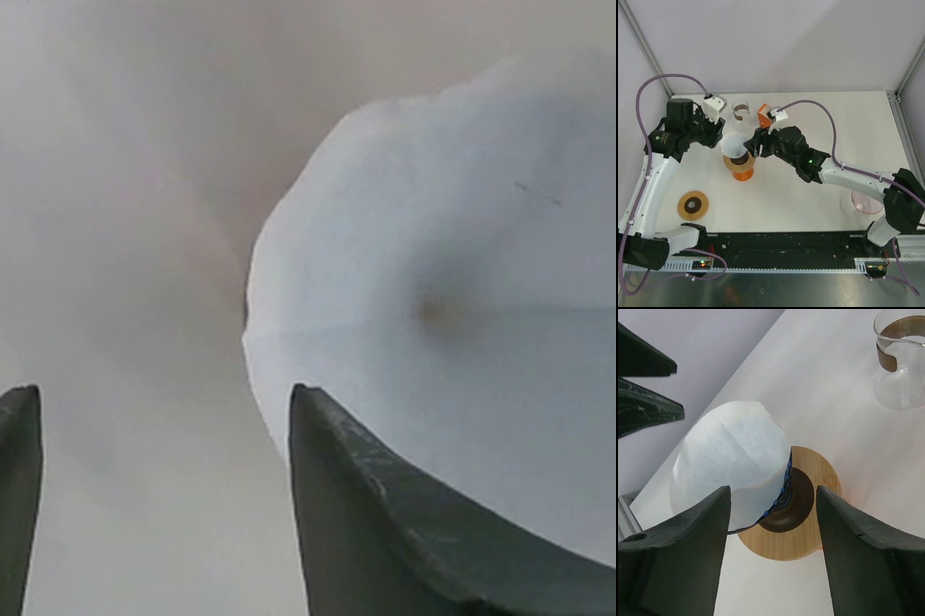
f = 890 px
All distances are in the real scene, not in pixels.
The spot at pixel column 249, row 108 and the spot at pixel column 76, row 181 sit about 89 millimeters from each other.
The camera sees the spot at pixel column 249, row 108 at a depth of 413 millimeters.
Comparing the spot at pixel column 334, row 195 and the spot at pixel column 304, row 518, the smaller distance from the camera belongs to the spot at pixel column 304, row 518.
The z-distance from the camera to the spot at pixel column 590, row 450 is 185 millimeters.
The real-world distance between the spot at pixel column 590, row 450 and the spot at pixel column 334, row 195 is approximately 71 millimeters.
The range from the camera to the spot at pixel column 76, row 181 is 413 millimeters.
